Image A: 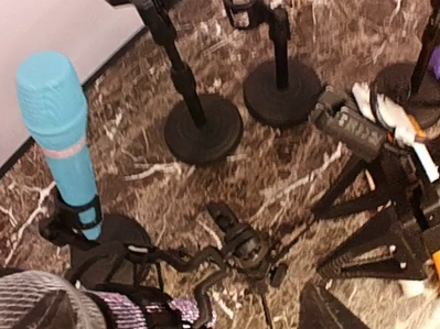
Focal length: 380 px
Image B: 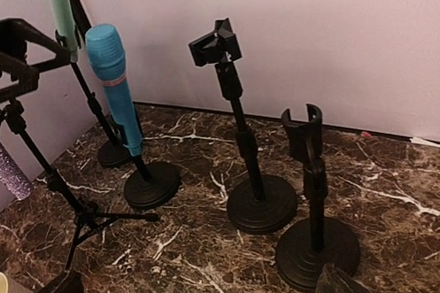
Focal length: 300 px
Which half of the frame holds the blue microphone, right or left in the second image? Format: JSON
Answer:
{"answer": "left"}
